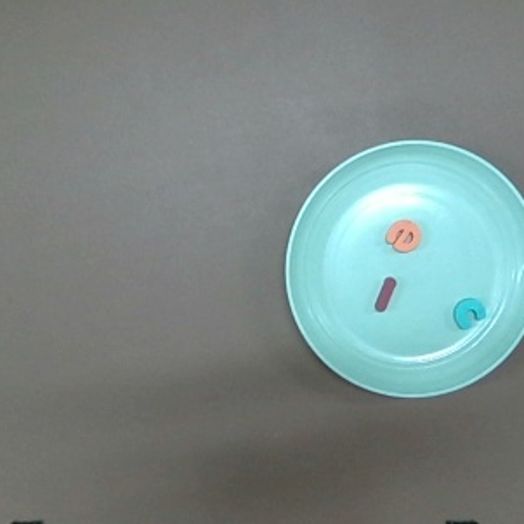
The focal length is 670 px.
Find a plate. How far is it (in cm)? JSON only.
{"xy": [460, 301], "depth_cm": 53.5}
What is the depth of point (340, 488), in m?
0.553
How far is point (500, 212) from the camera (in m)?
0.522
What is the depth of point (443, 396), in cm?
54.7
